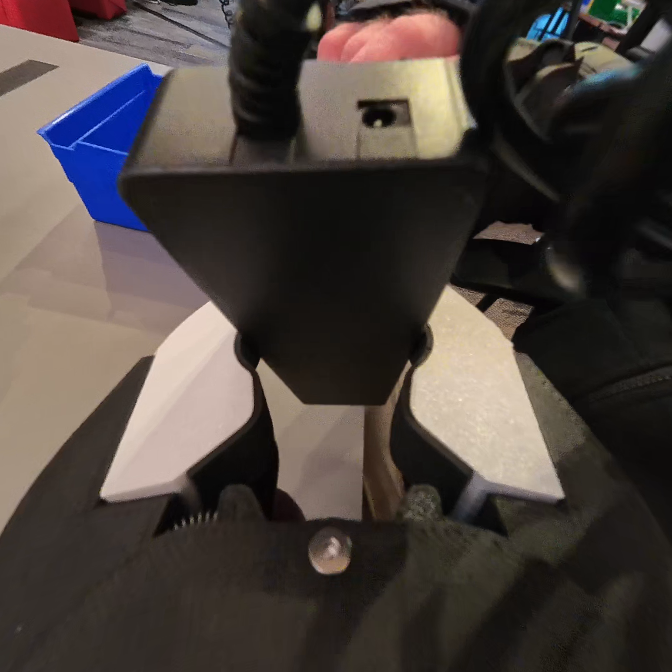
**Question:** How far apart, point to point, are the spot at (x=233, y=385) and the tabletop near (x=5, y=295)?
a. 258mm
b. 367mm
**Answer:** b. 367mm

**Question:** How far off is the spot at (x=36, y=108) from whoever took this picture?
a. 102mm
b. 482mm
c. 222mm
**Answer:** b. 482mm

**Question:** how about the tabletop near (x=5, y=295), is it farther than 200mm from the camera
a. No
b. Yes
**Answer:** b. Yes

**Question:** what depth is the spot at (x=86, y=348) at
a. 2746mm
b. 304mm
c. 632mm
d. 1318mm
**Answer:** b. 304mm

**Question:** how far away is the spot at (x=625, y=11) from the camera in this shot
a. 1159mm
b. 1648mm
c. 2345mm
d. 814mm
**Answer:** c. 2345mm

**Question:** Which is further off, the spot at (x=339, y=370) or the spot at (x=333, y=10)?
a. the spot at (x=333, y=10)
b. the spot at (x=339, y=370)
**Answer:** a. the spot at (x=333, y=10)

